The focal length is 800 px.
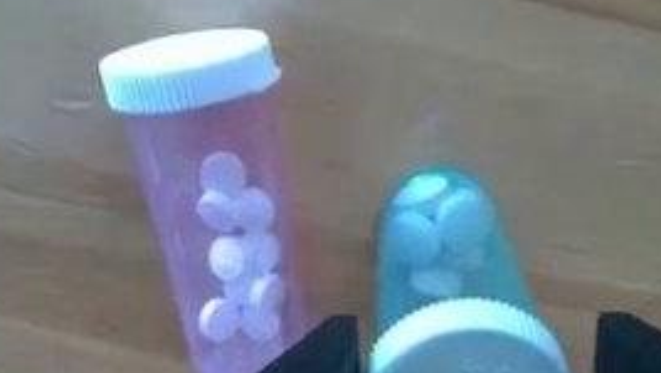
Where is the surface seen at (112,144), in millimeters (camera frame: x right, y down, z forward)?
(-40, -8, 154)

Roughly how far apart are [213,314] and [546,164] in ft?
0.233

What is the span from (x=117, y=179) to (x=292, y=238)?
35mm

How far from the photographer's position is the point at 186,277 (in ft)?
0.521

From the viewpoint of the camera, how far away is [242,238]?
0.507ft

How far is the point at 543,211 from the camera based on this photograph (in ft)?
0.500

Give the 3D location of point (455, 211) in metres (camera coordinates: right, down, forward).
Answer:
(0.022, 0.004, 0.137)

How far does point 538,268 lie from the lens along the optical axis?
15.6 cm

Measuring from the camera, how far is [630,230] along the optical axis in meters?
0.153

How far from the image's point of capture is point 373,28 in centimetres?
14.3

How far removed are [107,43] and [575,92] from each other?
0.277ft

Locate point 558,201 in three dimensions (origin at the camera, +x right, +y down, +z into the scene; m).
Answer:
(0.044, 0.003, 0.152)

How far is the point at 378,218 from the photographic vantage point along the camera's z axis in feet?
0.508

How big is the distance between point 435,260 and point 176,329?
0.062m

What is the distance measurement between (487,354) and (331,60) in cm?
7.1

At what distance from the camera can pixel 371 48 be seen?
0.473ft

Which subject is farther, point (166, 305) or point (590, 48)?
point (166, 305)

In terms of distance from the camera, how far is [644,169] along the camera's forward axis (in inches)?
5.84
